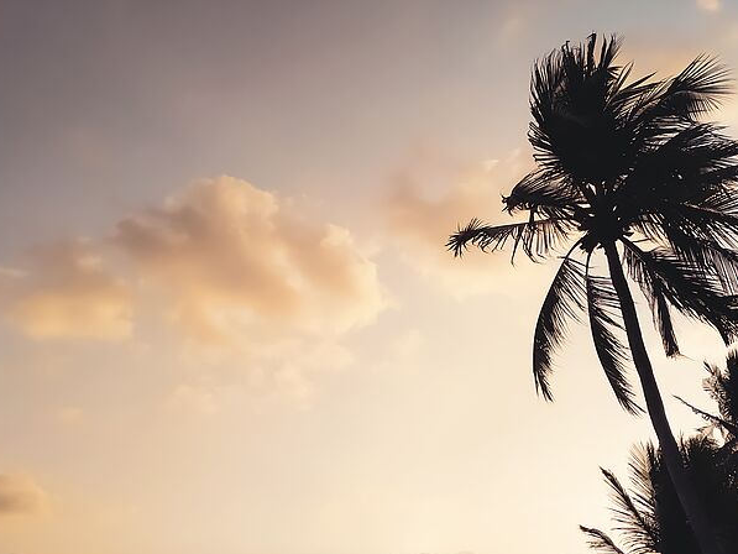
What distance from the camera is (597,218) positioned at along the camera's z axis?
1201 centimetres

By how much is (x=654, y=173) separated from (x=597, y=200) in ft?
3.59

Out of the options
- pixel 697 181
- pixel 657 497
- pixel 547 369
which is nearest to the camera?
pixel 697 181

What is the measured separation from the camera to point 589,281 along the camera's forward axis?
12.3 m

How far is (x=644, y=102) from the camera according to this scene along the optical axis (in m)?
12.5

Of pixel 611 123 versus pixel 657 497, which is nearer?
pixel 611 123

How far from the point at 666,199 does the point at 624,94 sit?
246 cm

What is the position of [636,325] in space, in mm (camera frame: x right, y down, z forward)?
(4533, 819, 11266)

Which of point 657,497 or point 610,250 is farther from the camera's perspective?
point 657,497

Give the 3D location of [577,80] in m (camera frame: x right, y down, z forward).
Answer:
(3.89, -3.58, 12.58)

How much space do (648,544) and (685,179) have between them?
10.3 metres

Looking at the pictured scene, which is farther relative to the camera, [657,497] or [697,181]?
[657,497]

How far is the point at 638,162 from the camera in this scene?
39.3 feet

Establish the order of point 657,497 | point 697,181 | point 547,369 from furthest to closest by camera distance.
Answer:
point 657,497 > point 547,369 > point 697,181

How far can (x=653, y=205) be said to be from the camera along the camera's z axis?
11418 millimetres

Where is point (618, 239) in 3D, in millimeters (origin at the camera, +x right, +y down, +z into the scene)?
(4481, -665, 11984)

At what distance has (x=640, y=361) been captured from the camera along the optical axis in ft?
36.0

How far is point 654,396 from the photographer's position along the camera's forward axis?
1073 centimetres

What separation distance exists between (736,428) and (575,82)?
6.93 metres

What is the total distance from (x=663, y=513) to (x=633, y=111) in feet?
33.4

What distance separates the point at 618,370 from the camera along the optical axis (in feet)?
40.5

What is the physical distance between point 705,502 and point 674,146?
9240 millimetres

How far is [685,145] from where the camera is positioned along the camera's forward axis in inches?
451
